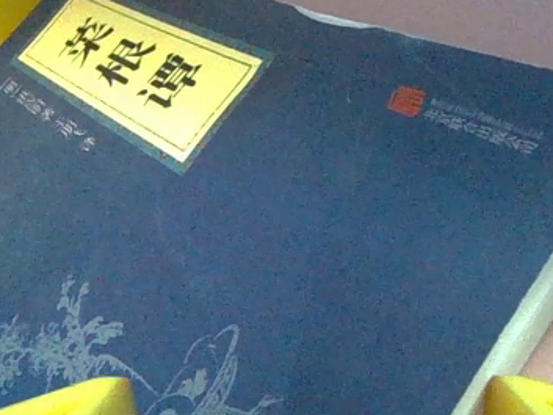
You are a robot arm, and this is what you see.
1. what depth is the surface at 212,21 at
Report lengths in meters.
0.160
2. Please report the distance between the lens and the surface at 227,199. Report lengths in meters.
0.129
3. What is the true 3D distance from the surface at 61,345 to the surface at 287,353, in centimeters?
5.1
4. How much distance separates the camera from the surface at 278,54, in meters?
0.143
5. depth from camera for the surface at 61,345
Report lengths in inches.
5.1
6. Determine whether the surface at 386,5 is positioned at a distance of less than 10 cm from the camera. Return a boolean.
false
